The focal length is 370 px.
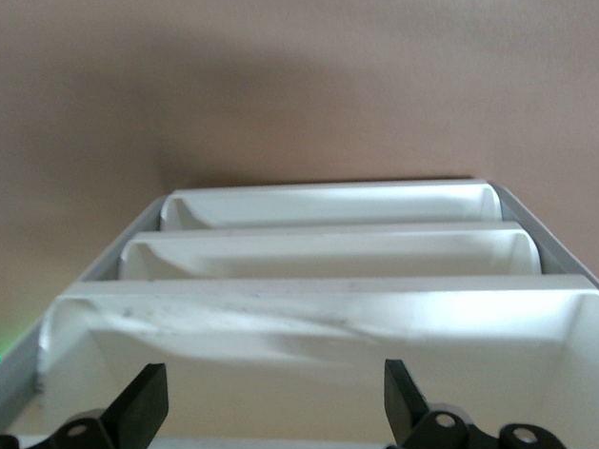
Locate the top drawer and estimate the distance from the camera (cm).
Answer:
[317,331], 17.6 cm

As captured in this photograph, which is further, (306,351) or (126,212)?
(126,212)

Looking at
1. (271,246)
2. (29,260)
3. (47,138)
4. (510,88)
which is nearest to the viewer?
(271,246)

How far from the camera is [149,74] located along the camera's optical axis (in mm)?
272

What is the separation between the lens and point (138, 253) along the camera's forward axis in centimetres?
24.6

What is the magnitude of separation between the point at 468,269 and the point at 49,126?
334 mm

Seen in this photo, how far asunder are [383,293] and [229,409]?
118 mm

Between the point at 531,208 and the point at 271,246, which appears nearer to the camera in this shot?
the point at 271,246

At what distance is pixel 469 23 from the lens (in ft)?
0.785

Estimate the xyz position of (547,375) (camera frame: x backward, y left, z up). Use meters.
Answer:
(-0.177, -0.121, -0.074)

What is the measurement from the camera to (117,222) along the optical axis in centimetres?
34.1

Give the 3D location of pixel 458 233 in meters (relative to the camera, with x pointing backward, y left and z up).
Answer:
(-0.217, -0.094, -0.005)

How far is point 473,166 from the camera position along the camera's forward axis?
28.5 cm

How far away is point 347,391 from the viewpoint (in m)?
0.194

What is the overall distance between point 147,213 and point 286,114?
0.438 ft

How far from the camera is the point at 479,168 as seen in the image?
11.23 inches

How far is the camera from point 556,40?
23.9 cm

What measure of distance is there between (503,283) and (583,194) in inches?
7.59
